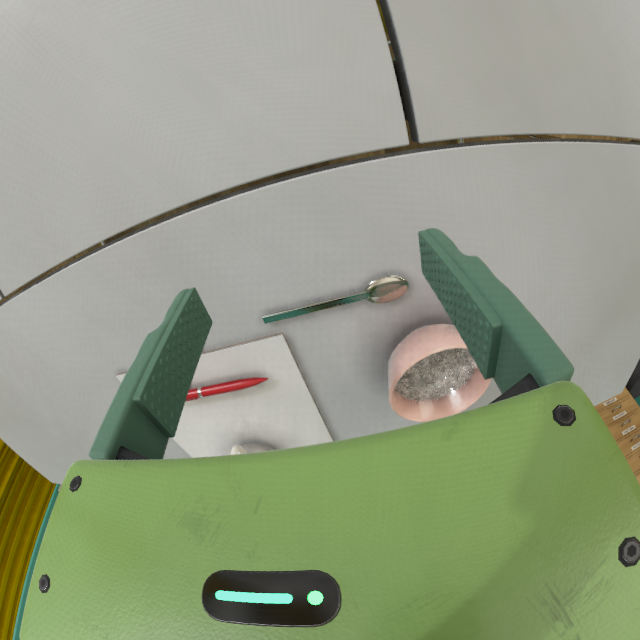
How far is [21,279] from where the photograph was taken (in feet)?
0.782

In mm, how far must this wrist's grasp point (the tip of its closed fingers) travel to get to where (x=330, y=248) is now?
108

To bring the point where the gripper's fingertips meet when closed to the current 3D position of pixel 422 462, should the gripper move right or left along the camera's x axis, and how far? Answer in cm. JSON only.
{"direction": "right", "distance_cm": 2.0}

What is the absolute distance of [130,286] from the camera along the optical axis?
10.04 inches

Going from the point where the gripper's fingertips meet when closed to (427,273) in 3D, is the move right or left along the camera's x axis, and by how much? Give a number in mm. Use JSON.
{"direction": "right", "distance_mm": 53}

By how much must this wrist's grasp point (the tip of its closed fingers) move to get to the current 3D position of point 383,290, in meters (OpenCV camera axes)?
(0.058, -0.006, 0.118)

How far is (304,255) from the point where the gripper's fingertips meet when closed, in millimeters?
108

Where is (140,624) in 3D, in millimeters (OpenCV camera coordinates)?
(-26, 44, 26)

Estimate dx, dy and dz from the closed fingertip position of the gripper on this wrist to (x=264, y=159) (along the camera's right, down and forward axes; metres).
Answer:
(-0.033, -0.093, 0.058)

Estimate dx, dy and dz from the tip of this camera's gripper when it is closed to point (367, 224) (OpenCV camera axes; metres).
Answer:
(0.042, -0.053, 0.090)

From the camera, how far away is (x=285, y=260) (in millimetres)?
250

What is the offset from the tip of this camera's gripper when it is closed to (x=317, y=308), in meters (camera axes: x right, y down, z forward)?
(0.004, 0.009, 0.127)

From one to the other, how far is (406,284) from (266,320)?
0.406 ft

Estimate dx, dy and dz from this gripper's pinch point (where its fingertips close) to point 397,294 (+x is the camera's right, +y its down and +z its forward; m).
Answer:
(0.071, -0.003, 0.121)

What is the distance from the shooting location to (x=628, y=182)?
199mm

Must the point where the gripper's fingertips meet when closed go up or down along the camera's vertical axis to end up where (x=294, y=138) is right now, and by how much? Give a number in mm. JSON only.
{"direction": "up", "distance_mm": 105}

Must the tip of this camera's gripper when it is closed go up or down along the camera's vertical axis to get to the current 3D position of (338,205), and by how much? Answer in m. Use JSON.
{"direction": "up", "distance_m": 0.065}

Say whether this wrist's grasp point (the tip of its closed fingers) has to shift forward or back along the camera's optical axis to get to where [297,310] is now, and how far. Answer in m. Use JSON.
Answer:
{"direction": "forward", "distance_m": 0.128}
